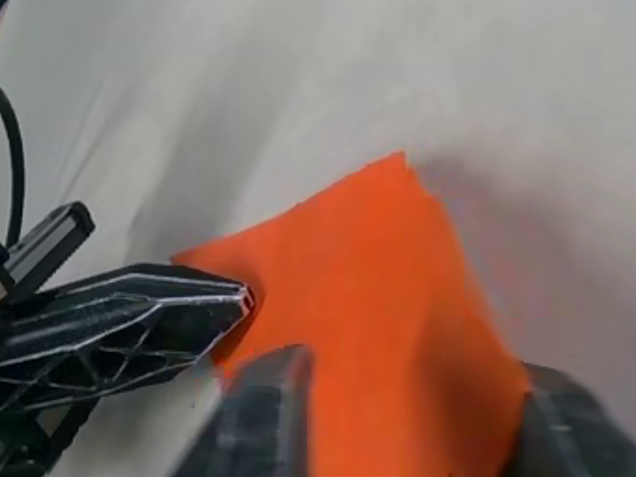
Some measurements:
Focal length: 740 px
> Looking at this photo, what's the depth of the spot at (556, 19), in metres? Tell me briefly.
The estimated depth of the spot at (556, 19) from the camera is 0.127 metres.
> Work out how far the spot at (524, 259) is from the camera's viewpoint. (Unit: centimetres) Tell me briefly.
The camera sees the spot at (524, 259) at a depth of 11.1 centimetres.
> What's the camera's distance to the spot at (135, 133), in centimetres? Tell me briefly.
In this image, the depth of the spot at (135, 133) is roughly 25.8 centimetres.
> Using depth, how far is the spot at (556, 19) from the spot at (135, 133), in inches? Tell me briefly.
The real-world distance between the spot at (556, 19) and the spot at (135, 133) is approximately 6.6 inches.
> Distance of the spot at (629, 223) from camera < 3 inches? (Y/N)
N
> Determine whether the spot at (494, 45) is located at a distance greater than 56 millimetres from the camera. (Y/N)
Y
